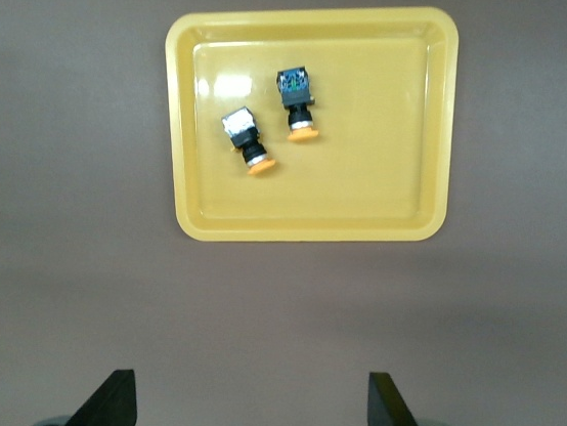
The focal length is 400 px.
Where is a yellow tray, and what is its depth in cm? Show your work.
Pixel: (366, 181)
Endpoints: (171, 124), (451, 124)
Apparent span = 451 - 171 = 280 px
Real span ≈ 33.3 cm
Distance from the camera = focal length × real span / apparent span = 400 × 33.3 / 280 = 47.6 cm
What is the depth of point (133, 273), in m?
0.54
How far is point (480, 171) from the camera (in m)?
0.49
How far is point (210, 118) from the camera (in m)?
0.50
